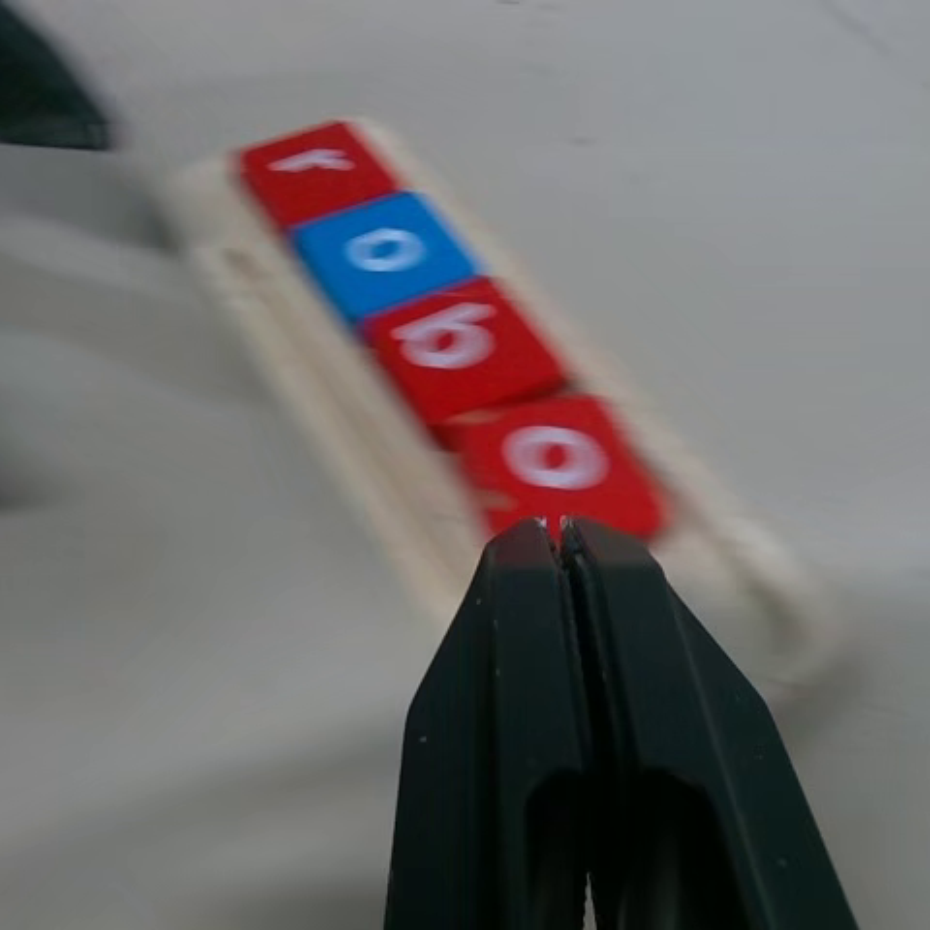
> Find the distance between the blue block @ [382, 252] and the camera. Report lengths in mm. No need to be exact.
152
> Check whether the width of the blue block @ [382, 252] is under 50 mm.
Yes.
